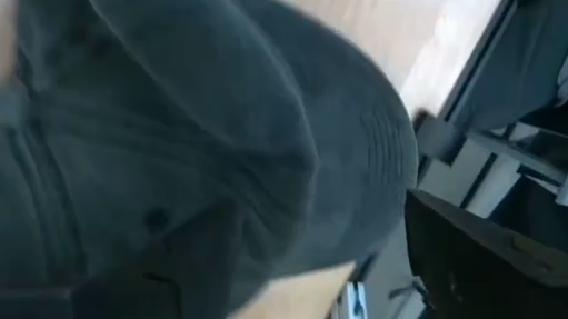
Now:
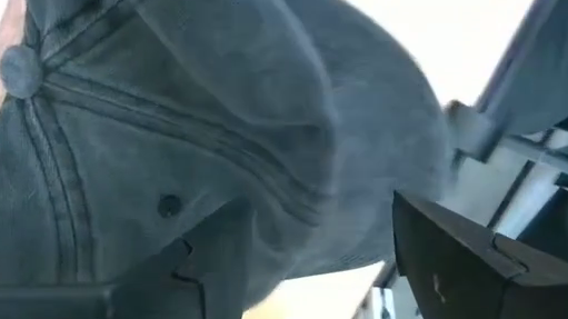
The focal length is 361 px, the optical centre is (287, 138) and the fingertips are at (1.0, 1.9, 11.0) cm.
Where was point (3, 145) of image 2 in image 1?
out of view
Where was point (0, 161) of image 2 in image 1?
out of view
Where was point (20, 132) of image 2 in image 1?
[10, 157]
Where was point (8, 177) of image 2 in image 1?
[0, 200]
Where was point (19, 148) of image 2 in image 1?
[8, 171]
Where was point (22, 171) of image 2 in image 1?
[12, 193]
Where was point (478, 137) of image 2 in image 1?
[443, 142]
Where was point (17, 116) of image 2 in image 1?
[7, 146]
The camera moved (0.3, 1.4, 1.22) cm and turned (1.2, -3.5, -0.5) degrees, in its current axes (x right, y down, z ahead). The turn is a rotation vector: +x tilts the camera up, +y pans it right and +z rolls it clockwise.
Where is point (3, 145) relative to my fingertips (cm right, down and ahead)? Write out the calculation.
Match in image 1: out of view, so can't triangulate
Estimated depth ≈ 12.3 cm
Right of the camera = (x - centre x) * depth / focal length = (3 - 287) * 12.3 / 361 = -9.7 cm
Down from the camera = (y - centre y) * depth / focal length = (145 - 138) * 12.3 / 361 = 0.2 cm
Offset = (right, down, depth) - fingertips = (-9.7, 0.2, 12.3) - (1.0, 1.9, 11.0) = (-10.7, -1.7, 1.3) cm
Is that point where the fingertips would close? no
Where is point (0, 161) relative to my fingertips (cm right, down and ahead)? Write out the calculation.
Match in image 1: out of view, so can't triangulate
Estimated depth ≈ 12.4 cm
Right of the camera = (x - centre x) * depth / focal length = (0 - 287) * 12.4 / 361 = -9.9 cm
Down from the camera = (y - centre y) * depth / focal length = (161 - 138) * 12.4 / 361 = 0.8 cm
Offset = (right, down, depth) - fingertips = (-9.9, 0.8, 12.4) - (1.0, 1.9, 11.0) = (-10.9, -1.1, 1.4) cm
Is that point where the fingertips would close? no
